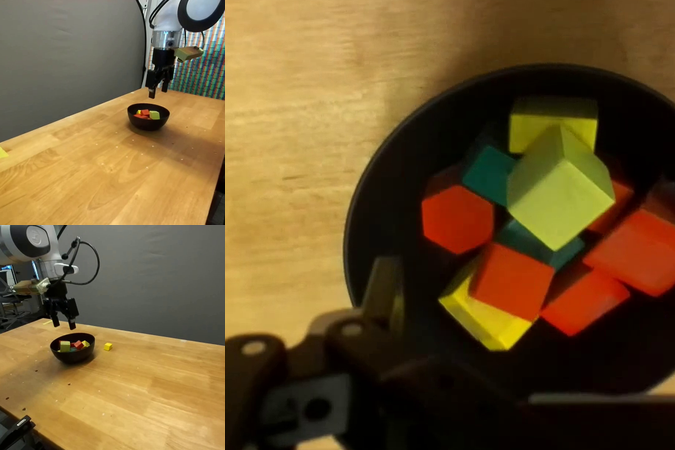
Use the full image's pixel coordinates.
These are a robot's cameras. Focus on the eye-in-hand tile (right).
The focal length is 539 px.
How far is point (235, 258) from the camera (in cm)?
31.5
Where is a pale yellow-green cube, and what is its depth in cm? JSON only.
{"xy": [559, 189], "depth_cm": 21.3}
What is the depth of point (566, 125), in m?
0.23
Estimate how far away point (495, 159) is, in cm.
24.2
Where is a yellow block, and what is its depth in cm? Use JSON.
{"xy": [539, 123], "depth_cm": 23.2}
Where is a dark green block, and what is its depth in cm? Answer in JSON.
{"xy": [489, 174], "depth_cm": 24.6}
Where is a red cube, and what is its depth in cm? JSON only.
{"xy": [514, 282], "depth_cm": 25.5}
